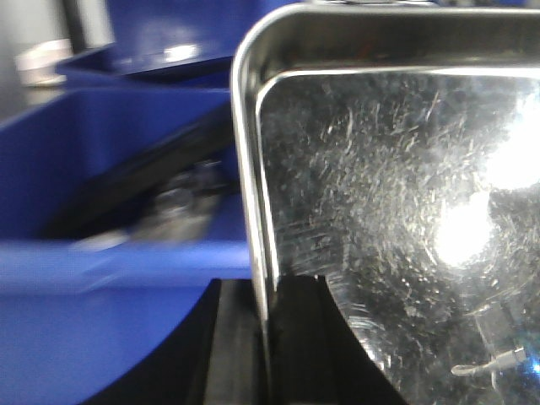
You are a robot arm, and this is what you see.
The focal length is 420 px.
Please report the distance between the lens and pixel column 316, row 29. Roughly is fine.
15 centimetres

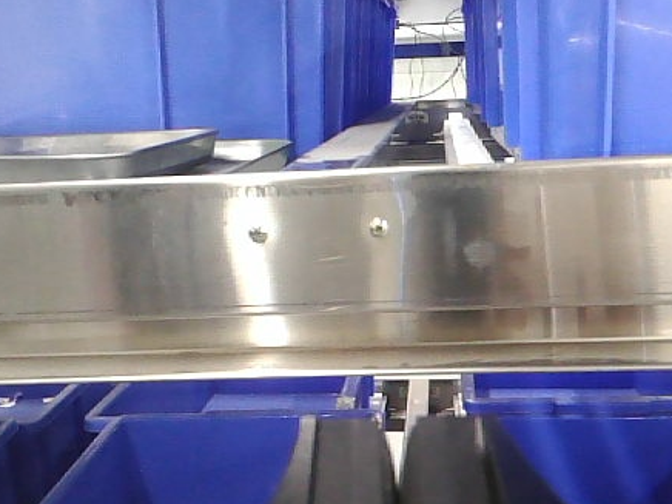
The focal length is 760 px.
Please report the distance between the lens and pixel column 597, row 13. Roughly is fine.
34 centimetres

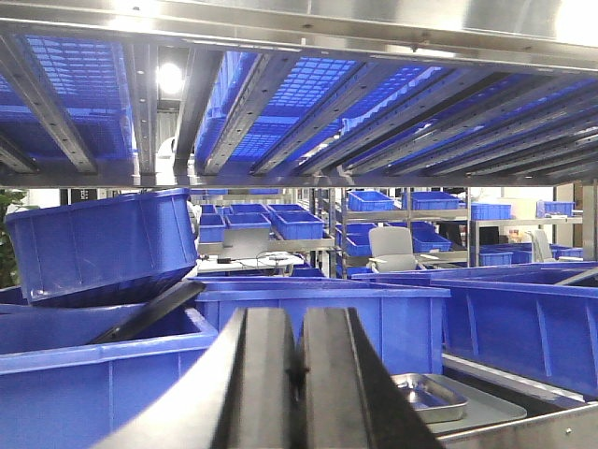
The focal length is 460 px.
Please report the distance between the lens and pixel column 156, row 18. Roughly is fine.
48 centimetres

